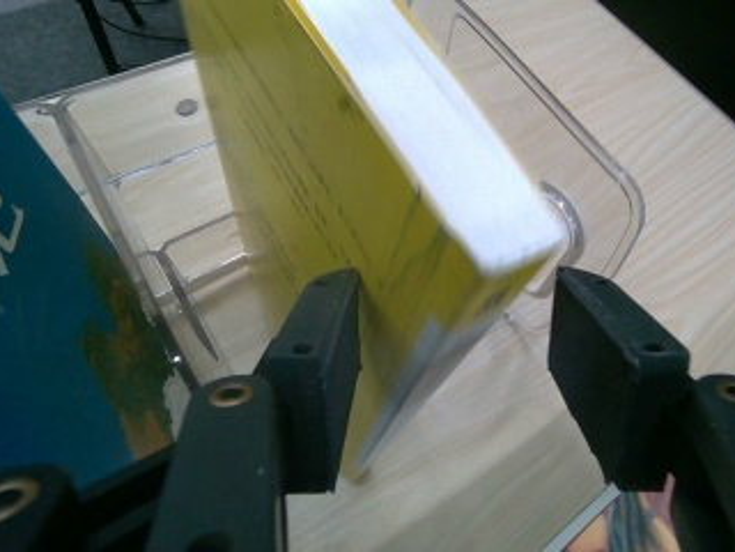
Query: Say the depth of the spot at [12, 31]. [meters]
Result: Estimated at 1.298 meters.
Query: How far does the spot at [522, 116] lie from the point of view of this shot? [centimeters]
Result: I'd say 20.6 centimeters.
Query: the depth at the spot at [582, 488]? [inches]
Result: 10.4 inches.
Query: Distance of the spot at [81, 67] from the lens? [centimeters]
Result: I'd estimate 126.8 centimeters.
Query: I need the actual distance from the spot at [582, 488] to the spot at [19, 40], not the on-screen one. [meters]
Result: 1.569 meters
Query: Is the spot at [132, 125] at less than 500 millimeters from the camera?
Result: Yes.
